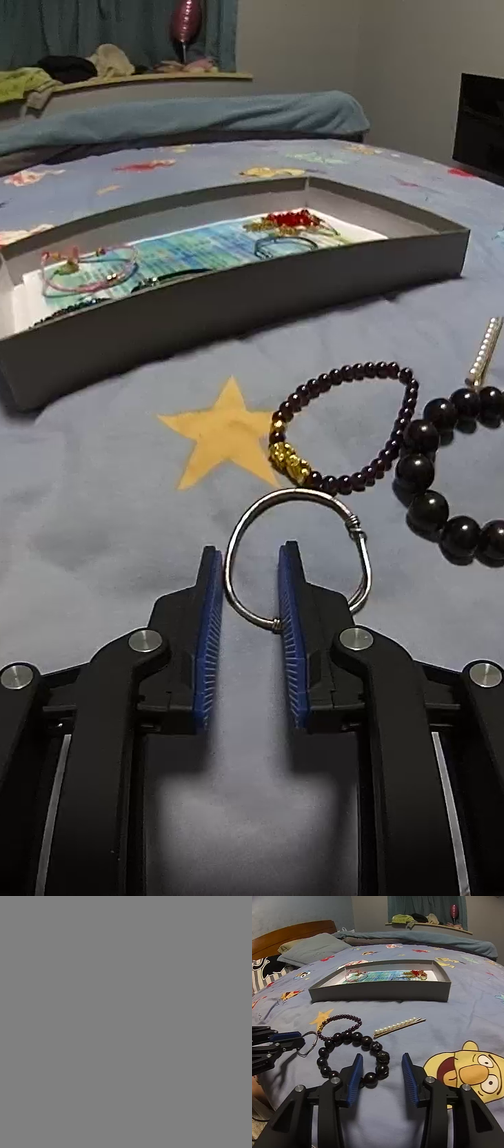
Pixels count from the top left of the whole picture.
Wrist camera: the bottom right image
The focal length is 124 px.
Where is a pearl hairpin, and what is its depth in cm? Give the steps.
Location: (399, 1025)
Edge pixels: (373, 1035), (421, 1018)
Span in the image = √((421 - 373)² + (1035 - 1018)²) = 51 px
True span ≈ 6.6 cm
Distance from the camera = focal length × true span / span in the image = 124 × 6.6 / 51 = 16.0 cm
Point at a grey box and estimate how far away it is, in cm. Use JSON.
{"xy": [381, 994], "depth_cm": 20.7}
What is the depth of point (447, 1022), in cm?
14.6
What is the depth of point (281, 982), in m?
0.51
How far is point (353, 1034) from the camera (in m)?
0.15
